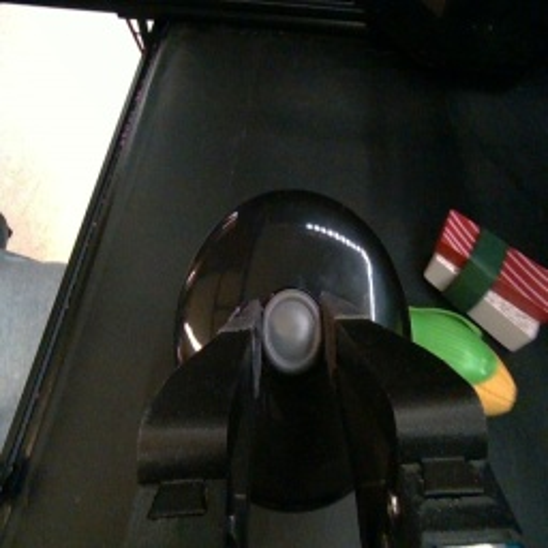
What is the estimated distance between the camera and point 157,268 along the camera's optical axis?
0.927ft

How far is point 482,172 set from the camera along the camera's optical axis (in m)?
0.32

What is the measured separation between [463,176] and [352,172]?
106mm

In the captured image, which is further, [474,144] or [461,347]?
[474,144]

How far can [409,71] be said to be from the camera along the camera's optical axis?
0.37 metres

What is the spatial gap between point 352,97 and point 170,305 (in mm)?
243

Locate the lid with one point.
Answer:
(292,322)

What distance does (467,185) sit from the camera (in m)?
0.31

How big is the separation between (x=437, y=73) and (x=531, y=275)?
0.22 metres

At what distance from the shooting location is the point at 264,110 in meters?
0.35

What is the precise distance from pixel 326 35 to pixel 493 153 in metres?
0.20

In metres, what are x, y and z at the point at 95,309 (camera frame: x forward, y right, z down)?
(0.274, -0.148, 0.023)

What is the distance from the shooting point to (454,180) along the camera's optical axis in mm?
315

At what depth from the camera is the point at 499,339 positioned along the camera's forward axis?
0.25 m

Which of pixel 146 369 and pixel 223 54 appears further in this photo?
pixel 223 54

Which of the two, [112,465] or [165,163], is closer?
[112,465]

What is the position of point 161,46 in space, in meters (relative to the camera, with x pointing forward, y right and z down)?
(0.382, -0.131, -0.194)

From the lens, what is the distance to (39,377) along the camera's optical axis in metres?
0.26
